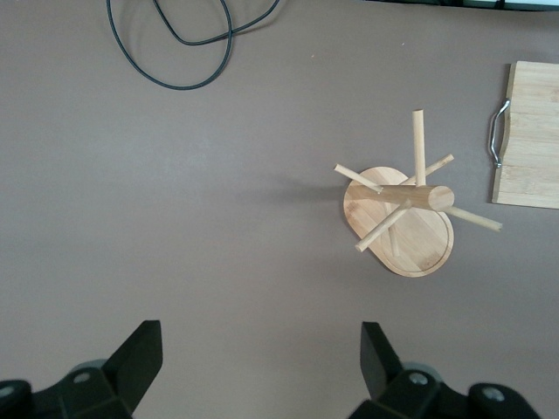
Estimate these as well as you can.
- Would you say pixel 514,393 is behind pixel 109,53, depth-wise, from the camera's view?
1) No
2) Yes
- 1) No
- How much distance lies between pixel 121,315 and pixel 82,185, point to point?
1) 25.0 centimetres
2) 12.3 centimetres
- 1) 25.0 centimetres
- For this image, determine the depth of the rack at 419,244.
1) 59.6 centimetres
2) 113.9 centimetres
- 1) 59.6 centimetres
- how far is the rack at 419,244 from pixel 109,53 in real life
1) 43.1 centimetres
2) 64.2 centimetres
3) 95.5 centimetres
- 2) 64.2 centimetres
- How far back from the lens is pixel 429,72?
1) 30.4 centimetres
2) 58.3 centimetres
- 2) 58.3 centimetres
- What distance is pixel 177,149 from the camera at?
1) 60.1 centimetres
2) 20.9 centimetres
3) 12.3 centimetres
4) 35.4 centimetres
- 1) 60.1 centimetres
- Depth of pixel 121,315 from the viewer?
1) 122.4 centimetres
2) 62.7 centimetres
- 2) 62.7 centimetres
- Guess how far pixel 82,185 is from the lens.
1) 111.3 centimetres
2) 60.9 centimetres
3) 33.3 centimetres
- 2) 60.9 centimetres
